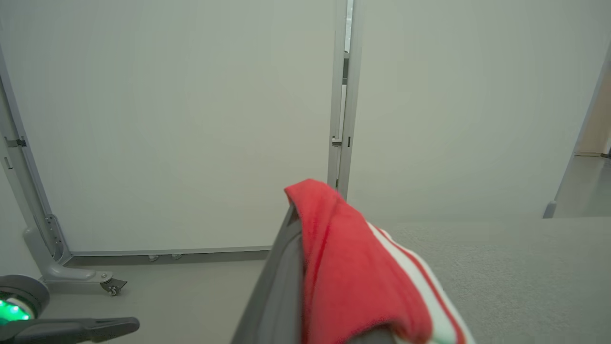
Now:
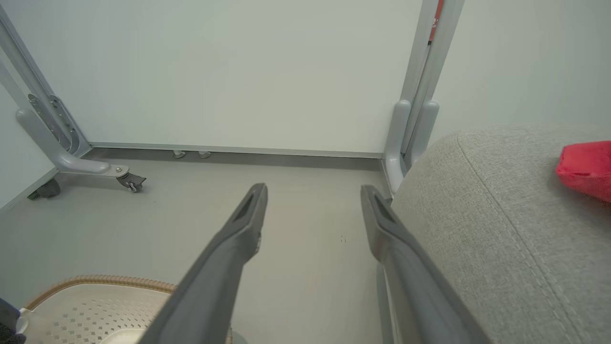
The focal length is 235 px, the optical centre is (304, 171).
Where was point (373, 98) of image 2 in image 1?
hidden
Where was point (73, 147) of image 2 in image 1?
[56, 257]
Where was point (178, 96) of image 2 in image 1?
[164, 211]
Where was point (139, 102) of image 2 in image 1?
[129, 217]
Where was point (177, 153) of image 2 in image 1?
[152, 257]
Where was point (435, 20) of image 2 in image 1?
[337, 161]
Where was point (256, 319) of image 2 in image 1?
out of view
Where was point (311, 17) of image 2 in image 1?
[264, 162]
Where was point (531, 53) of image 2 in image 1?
[396, 174]
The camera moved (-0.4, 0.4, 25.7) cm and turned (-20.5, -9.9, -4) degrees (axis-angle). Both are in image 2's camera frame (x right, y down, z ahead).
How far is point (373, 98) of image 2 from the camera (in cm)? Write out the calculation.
In image 1: hidden, so can't triangulate
Estimated depth ≈ 56.9 cm
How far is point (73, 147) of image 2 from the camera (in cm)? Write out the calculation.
In image 1: (56, 257)
Lens distortion: too large to triangulate
Estimated depth ≈ 70.4 cm
